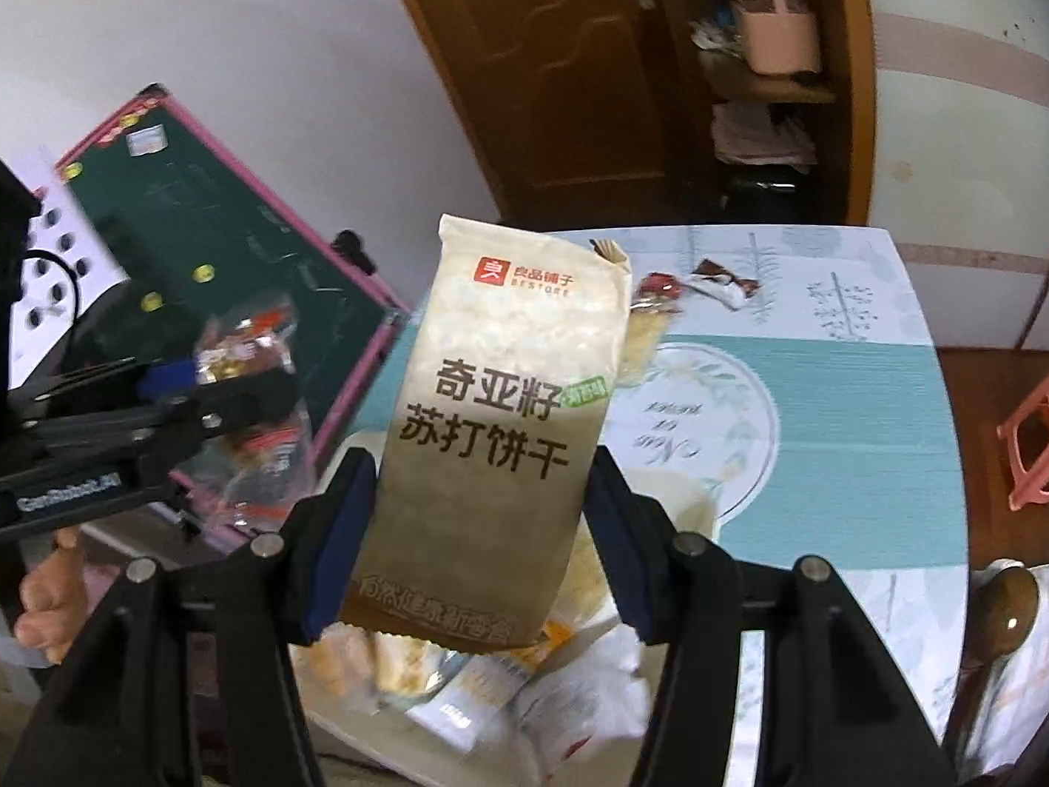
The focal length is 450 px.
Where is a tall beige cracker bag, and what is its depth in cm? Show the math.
Pixel: (504, 406)
Endpoints: (391, 414), (589, 465)
Span in the image = √((589 − 391)² + (465 − 414)²) = 204 px
True span ≈ 5.2 cm
Distance = focal length × true span ÷ span in the image = 450 × 5.2 ÷ 204 = 11.5 cm
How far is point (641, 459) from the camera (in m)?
0.36
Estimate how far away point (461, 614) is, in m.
0.10
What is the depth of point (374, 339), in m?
0.83
